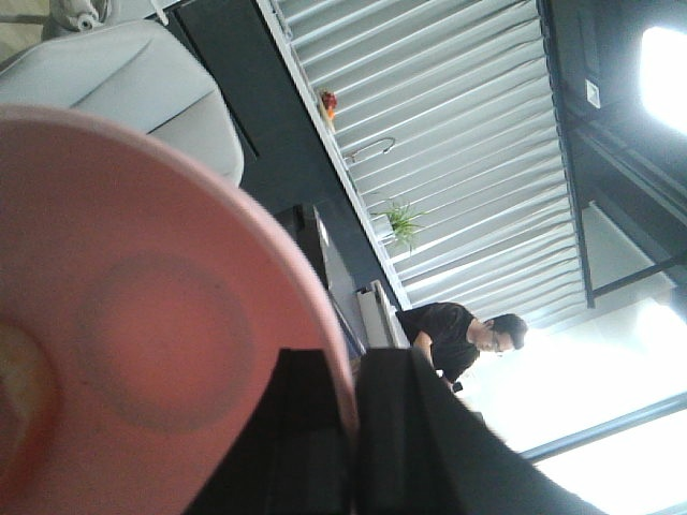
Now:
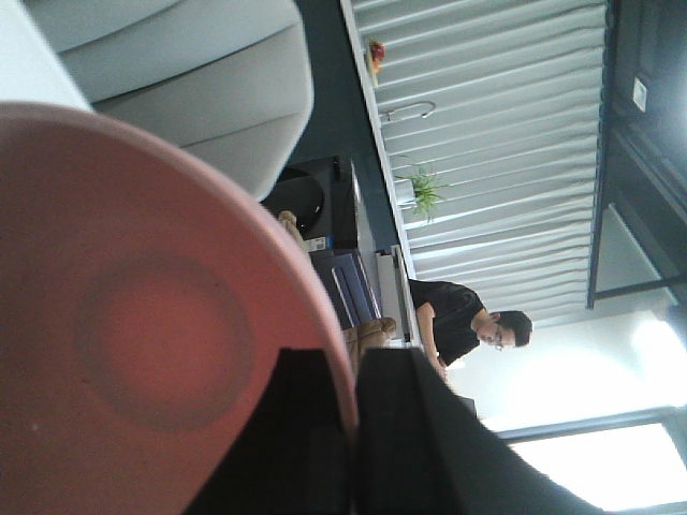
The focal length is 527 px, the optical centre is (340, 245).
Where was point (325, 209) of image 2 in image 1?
hidden
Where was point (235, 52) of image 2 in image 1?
[157, 130]
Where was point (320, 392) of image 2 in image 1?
on the gripper
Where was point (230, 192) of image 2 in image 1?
moved
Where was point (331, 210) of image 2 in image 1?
hidden
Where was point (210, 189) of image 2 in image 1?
moved
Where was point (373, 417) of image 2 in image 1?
on the gripper
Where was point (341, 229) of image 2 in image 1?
hidden
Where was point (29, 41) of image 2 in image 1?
out of view
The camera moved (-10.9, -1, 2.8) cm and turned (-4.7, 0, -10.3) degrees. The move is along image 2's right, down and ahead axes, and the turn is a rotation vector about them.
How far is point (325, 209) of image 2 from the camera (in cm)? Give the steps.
In image 1: hidden, so can't triangulate
Estimated depth ≈ 198.4 cm
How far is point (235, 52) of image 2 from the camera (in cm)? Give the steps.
In image 1: (157, 130)
Lens distortion: small
Corrected for the turn = (157, 130) rotated by (4.7, 0, 10.3) degrees = (181, 52)
Shift in x = 181 − 235 = -54 px
Pixels from centre = 181 − 340 = -159 px
Depth = (focal length × move right − pixels from centre × move ahead) / shift = (527 × (-10.9) − (-159) × 2.8) / (-54) = (-5744.3 − (-445.2)) / (-54) = -5299.1 / (-54) = 98.1 cm
